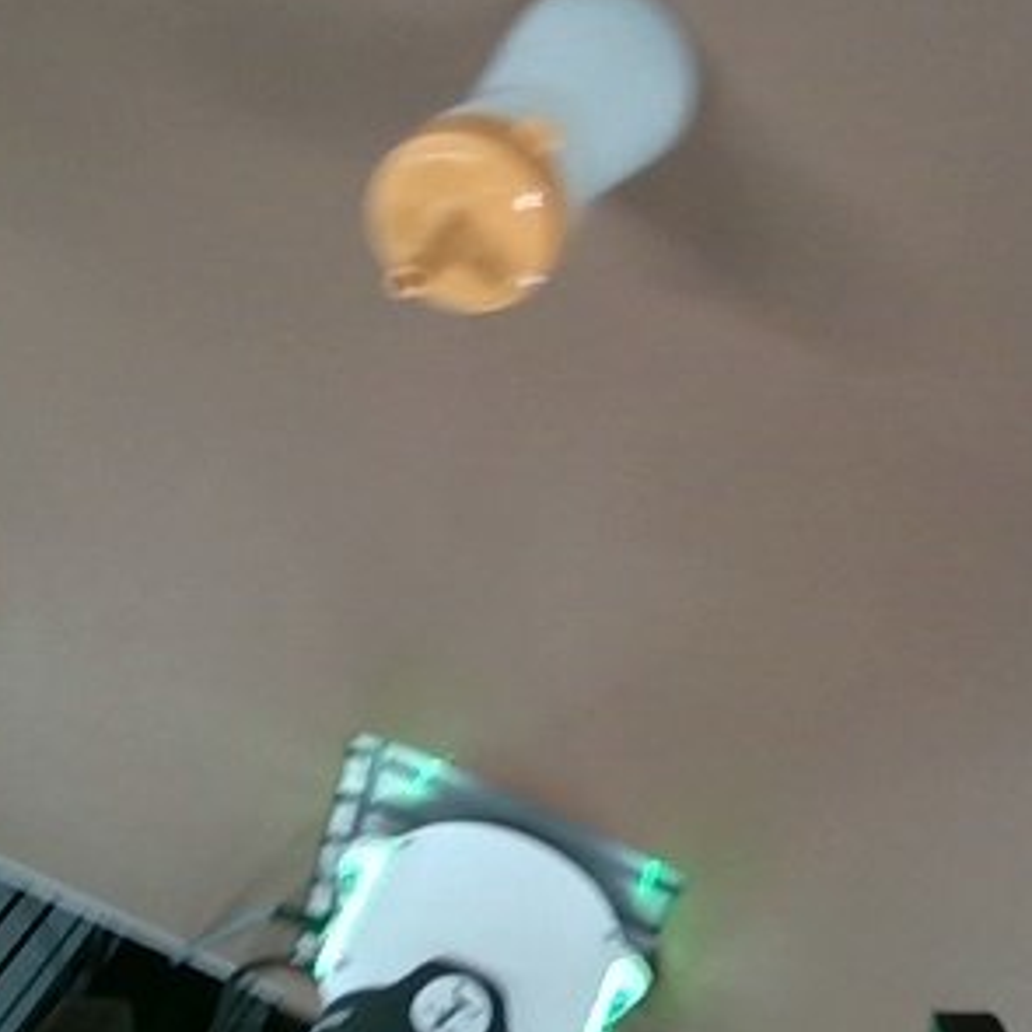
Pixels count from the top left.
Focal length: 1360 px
Q1. Find the true width of the orange cap. Reply in plain English.
A1. Width-wise, the orange cap comes in at 5.6 cm.

